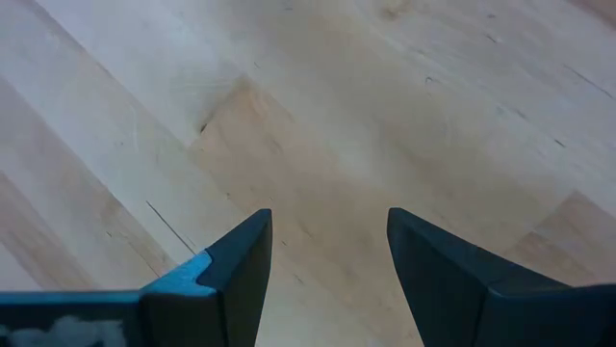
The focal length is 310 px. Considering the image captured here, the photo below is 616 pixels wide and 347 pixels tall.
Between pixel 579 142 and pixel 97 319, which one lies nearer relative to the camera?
pixel 97 319

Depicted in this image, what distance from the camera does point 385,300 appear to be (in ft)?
0.416

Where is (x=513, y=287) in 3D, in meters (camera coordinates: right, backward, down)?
(0.038, -0.058, 0.021)

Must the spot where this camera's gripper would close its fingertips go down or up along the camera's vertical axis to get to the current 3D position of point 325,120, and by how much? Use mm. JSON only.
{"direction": "up", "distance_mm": 40}

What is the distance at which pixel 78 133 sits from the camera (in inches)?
6.41

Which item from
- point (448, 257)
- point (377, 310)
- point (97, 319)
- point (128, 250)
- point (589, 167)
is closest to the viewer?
point (97, 319)

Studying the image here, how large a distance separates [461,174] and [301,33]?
0.274ft

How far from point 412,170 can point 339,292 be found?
59mm

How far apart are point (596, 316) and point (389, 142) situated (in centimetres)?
8.7

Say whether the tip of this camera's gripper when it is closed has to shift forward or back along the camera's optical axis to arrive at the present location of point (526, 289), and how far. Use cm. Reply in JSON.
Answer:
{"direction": "back", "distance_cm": 5.2}

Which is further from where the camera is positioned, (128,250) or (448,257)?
(128,250)

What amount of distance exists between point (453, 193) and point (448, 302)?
0.054 meters

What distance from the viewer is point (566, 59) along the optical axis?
10.4 cm

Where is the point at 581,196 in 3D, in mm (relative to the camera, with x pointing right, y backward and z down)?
(94, -106, 7)

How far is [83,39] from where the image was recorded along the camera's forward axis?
0.517ft

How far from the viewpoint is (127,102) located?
0.503 feet

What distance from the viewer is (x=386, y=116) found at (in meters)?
0.121

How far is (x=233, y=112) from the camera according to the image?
13.8cm

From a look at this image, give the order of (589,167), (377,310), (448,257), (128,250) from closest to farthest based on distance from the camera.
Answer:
1. (448,257)
2. (589,167)
3. (377,310)
4. (128,250)

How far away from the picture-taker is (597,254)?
0.106 m

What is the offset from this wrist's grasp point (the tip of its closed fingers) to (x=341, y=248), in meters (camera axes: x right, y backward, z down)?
(0.004, -0.021, 0.012)

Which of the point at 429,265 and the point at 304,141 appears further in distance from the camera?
the point at 304,141

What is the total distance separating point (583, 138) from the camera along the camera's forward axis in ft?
0.343

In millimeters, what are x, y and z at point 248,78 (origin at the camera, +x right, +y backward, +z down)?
(-25, -135, -41)

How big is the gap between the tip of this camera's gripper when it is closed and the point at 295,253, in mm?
34

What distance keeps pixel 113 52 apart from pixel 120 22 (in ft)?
0.048
